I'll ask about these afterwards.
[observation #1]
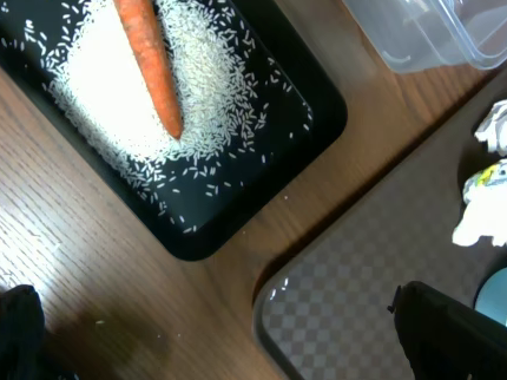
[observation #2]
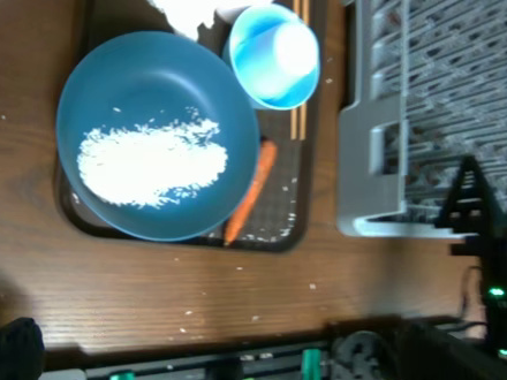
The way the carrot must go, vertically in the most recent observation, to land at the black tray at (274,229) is down.
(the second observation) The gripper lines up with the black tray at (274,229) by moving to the right.
